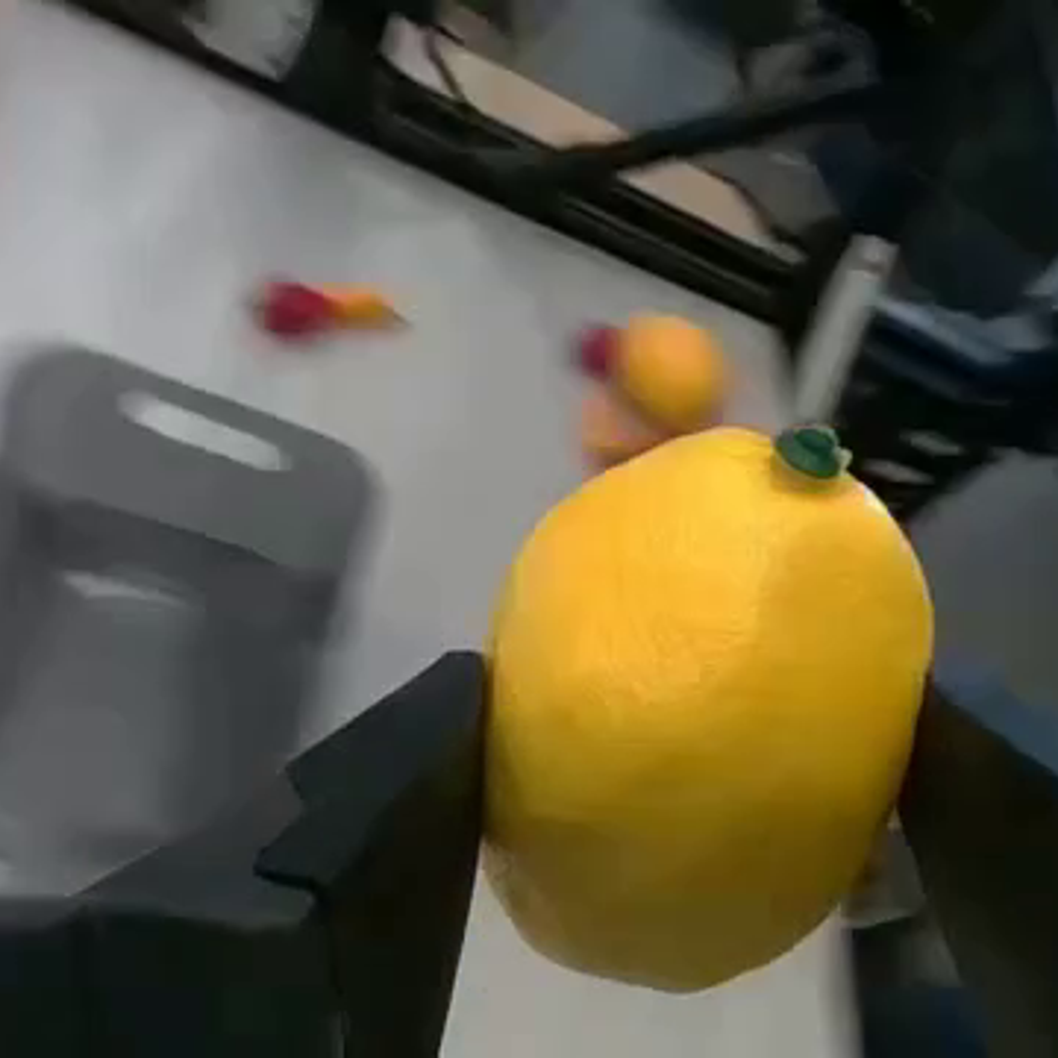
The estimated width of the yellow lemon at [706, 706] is 4.1 cm.
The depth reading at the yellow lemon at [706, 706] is 8.5 cm.
